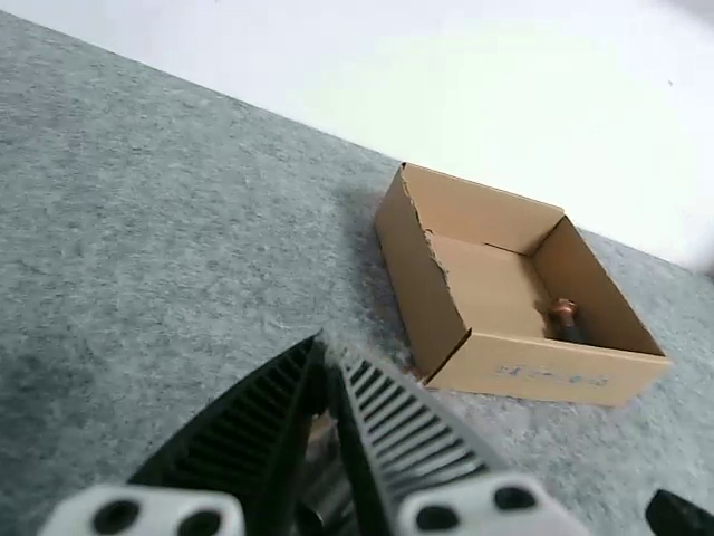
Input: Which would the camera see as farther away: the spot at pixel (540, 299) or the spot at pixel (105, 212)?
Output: the spot at pixel (540, 299)
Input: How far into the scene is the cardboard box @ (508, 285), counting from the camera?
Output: 15.2 inches
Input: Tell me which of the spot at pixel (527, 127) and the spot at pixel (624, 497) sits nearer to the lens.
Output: the spot at pixel (624, 497)
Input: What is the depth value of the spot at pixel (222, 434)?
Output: 3.7 inches
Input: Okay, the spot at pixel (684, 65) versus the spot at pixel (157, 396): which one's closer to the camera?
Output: the spot at pixel (157, 396)
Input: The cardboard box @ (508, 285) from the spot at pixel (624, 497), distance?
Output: 6.3 inches
